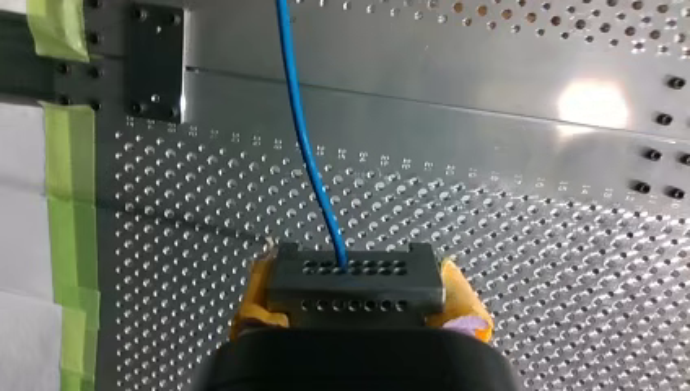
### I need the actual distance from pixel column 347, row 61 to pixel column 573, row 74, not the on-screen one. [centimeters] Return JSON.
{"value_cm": 19.0}

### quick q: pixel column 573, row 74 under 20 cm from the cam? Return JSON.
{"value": false}

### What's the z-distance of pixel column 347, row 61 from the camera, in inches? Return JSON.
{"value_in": 16.7}

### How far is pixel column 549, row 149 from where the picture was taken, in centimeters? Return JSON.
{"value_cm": 43.1}

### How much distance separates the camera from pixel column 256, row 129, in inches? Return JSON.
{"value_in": 17.7}

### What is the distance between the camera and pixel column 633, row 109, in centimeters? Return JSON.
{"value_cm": 41.5}

